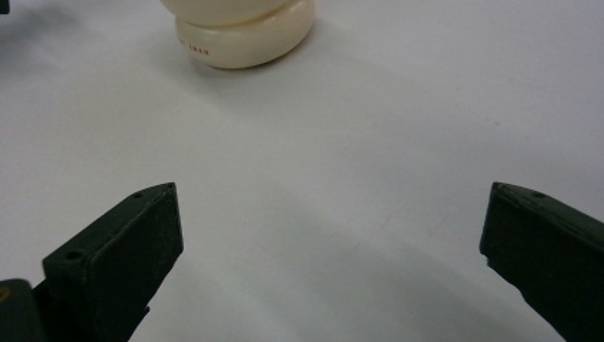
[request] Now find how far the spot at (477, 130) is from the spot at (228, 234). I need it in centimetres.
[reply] 13.5 cm.
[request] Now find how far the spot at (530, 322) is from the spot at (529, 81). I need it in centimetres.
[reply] 13.1 cm.
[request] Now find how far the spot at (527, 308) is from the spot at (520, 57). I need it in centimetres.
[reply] 14.8 cm.
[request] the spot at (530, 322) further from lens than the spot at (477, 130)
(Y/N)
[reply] N.
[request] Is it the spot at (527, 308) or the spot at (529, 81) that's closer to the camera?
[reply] The spot at (527, 308).
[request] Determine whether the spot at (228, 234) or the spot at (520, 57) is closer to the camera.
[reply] The spot at (228, 234).
